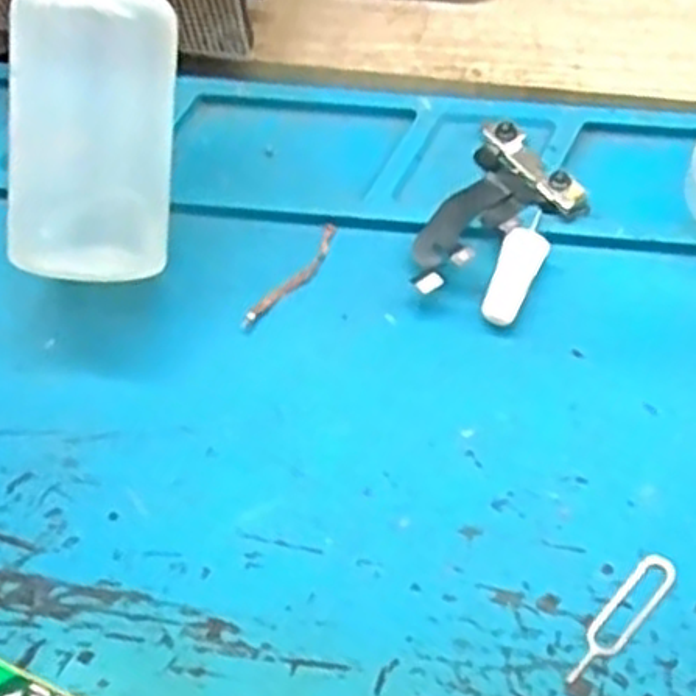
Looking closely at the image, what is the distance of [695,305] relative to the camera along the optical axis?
23.6 centimetres

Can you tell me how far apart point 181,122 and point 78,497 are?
104mm

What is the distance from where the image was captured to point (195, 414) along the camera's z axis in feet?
0.782

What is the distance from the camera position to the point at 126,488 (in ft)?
0.761

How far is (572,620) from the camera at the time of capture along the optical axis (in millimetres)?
207

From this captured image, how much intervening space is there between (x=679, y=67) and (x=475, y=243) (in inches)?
3.38

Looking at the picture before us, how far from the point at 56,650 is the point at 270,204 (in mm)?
116

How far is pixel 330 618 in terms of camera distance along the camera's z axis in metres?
0.214

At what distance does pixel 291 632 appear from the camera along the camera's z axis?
0.213m

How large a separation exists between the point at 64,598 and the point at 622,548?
120mm

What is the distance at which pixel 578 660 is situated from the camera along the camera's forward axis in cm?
20.3

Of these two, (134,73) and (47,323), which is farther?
(47,323)

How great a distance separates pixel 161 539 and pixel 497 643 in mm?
77

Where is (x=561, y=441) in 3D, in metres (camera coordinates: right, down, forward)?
(0.048, 0.021, 0.225)

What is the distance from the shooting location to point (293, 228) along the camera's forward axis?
25.6 centimetres

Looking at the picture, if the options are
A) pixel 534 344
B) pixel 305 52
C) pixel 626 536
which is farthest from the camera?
pixel 305 52

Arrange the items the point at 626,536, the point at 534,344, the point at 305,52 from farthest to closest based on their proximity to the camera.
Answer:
the point at 305,52 → the point at 534,344 → the point at 626,536

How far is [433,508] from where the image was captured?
8.74 inches

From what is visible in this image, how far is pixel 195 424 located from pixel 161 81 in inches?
3.07

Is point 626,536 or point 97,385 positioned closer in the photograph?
point 626,536

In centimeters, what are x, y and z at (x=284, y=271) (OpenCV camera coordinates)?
(-1.6, -1.9, 25.1)

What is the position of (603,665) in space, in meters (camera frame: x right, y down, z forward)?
(0.052, 0.065, 0.202)
